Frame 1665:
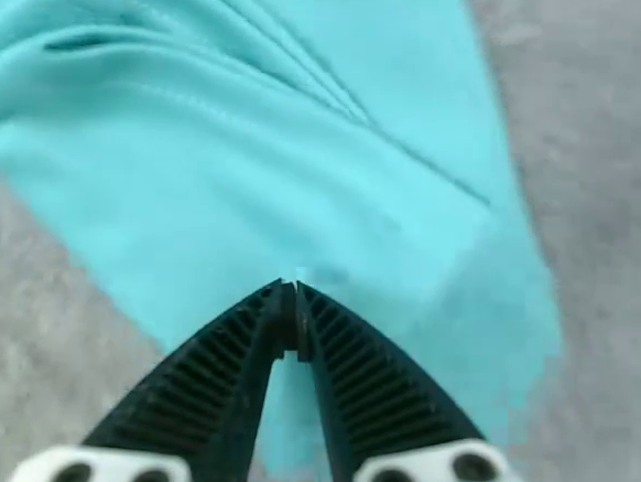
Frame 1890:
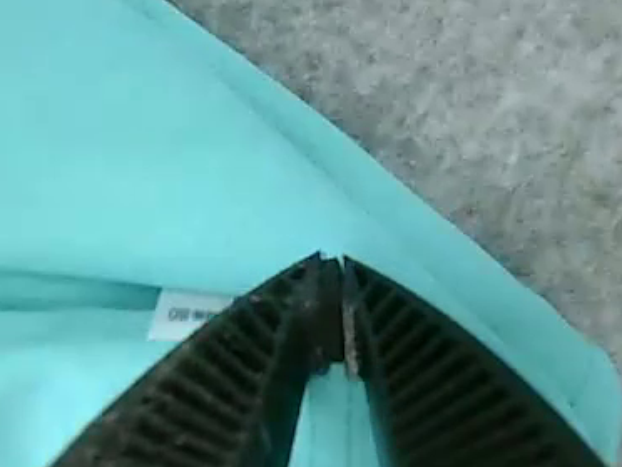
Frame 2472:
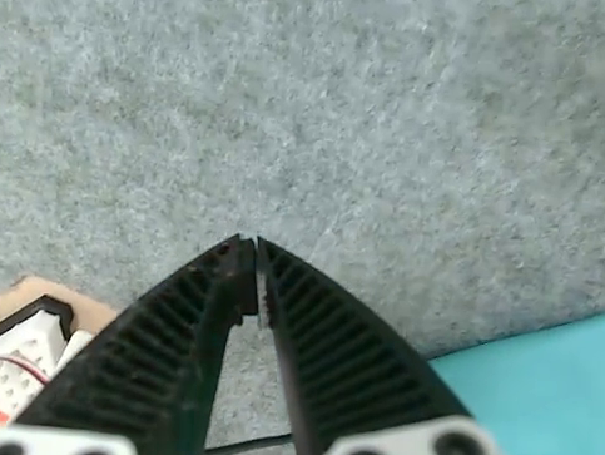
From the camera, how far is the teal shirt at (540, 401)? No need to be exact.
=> The depth is 28 centimeters.
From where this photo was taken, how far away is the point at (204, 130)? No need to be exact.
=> 23 centimeters, roughly.
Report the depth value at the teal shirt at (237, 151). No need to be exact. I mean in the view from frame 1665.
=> Roughly 14 centimeters from the viewpoint.
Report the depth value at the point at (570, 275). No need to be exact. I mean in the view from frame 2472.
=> I'd estimate 27 centimeters.
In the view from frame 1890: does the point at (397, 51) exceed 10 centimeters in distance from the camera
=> yes
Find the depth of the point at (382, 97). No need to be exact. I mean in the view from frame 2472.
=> Approximately 23 centimeters.
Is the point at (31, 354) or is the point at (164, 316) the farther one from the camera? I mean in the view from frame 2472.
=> The point at (31, 354), it's more distant.
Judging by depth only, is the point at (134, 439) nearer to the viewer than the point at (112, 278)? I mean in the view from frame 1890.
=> yes
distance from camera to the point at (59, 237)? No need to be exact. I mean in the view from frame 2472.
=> The depth is 25 centimeters.
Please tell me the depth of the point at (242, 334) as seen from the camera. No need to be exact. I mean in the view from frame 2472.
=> Around 28 centimeters.
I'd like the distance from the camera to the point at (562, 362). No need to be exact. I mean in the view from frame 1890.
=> The depth is 17 centimeters.
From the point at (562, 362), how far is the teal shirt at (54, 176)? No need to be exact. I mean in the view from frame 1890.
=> That's roughly 11 centimeters.
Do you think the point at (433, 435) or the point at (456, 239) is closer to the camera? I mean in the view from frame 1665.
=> The point at (433, 435) is closer to the camera.
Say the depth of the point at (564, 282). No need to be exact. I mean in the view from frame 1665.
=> 17 centimeters from the camera.
